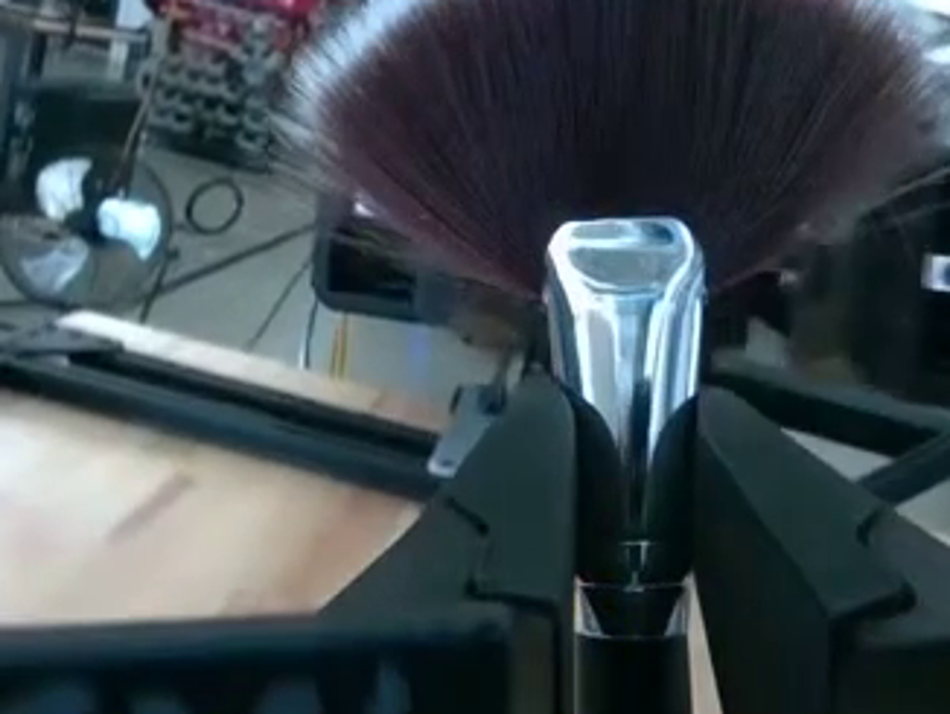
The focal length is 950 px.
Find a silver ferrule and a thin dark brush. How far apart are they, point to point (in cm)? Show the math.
Silver ferrule: pixel (622, 260), depth ≈ 10.4 cm
Thin dark brush: pixel (622, 62), depth ≈ 11.5 cm
Offset in the image plane ≈ 2.4 cm
Depth offset = 11.5 - 10.4 = 1.1 cm
Total distance = √(offset in the image plane² + depth offset²) = √(2.4² + 1.1²) = 2.6 cm
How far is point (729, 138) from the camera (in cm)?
11.6
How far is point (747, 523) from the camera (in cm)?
7.8
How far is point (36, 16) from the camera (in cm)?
385.2
